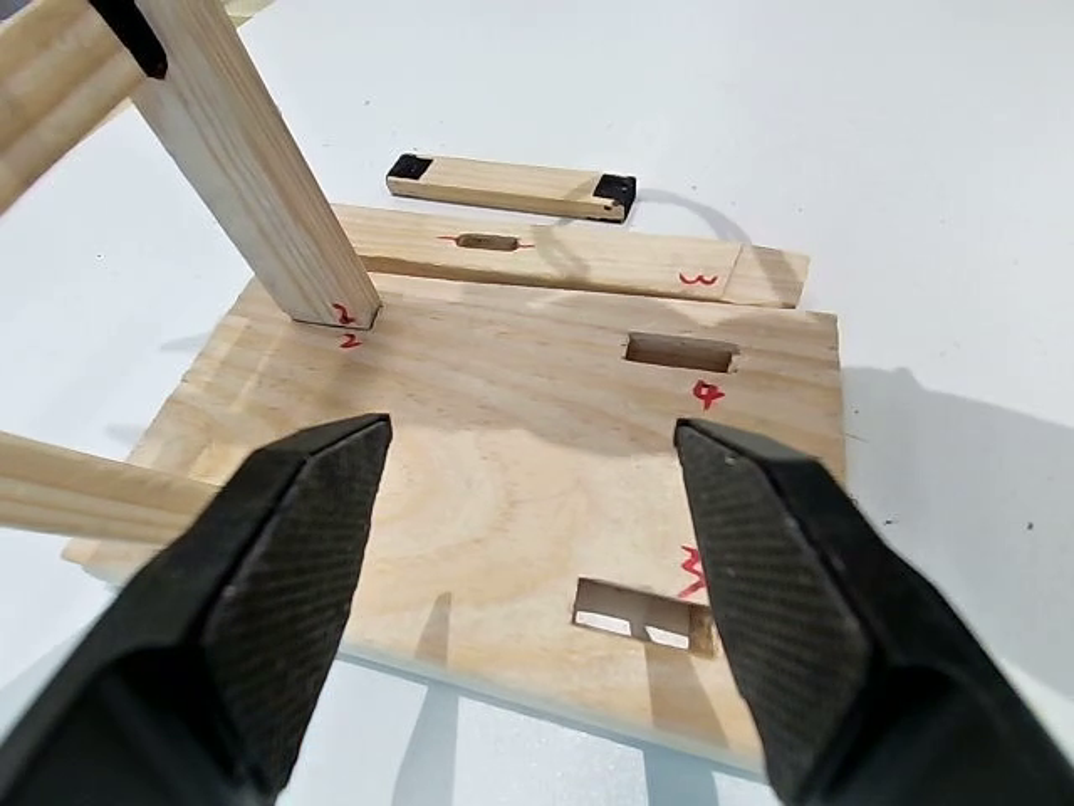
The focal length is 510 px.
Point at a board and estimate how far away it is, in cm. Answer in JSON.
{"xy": [531, 516], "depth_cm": 15.2}
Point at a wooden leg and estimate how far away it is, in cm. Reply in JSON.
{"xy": [213, 116], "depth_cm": 14.4}
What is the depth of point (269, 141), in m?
0.15
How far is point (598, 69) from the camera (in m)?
0.35
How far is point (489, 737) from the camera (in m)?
0.14
